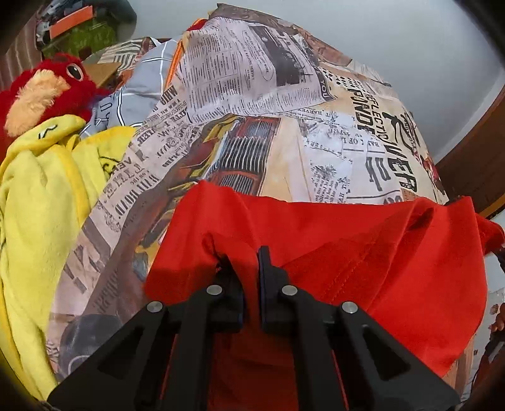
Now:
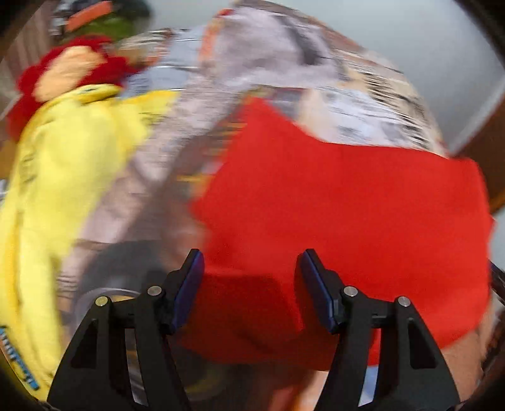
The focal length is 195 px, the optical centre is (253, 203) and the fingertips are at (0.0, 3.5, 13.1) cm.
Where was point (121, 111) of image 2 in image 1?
[82, 155]
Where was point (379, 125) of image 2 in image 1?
[359, 161]
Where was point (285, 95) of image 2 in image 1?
[258, 126]
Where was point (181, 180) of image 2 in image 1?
[135, 251]
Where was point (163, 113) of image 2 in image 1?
[124, 157]
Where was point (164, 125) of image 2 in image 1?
[122, 175]
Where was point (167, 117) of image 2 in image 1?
[126, 163]
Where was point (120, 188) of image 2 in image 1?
[80, 257]
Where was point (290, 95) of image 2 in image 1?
[263, 127]
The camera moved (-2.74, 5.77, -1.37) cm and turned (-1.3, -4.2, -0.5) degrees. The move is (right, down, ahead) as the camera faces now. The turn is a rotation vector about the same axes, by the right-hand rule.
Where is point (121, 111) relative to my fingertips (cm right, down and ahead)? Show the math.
In image 1: (82, 155)
Lens distortion: too large to triangulate
Depth by eye ≈ 18.4 cm
Right of the camera ≈ -16.8 cm
Down from the camera ≈ -11.7 cm
Offset = (right, down, depth) - fingertips = (-16.8, -11.7, 18.4) - (0.0, 3.5, 13.1) = (-16.8, -15.2, 5.3) cm
Between the fingers? no
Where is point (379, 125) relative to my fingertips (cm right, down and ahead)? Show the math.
In image 1: (359, 161)
Lens distortion: too large to triangulate
Depth by eye ≈ 23.0 cm
Right of the camera ≈ 19.0 cm
Down from the camera ≈ -11.8 cm
Offset = (right, down, depth) - fingertips = (19.0, -11.8, 23.0) - (0.0, 3.5, 13.1) = (19.0, -15.3, 9.9) cm
Between the fingers? no
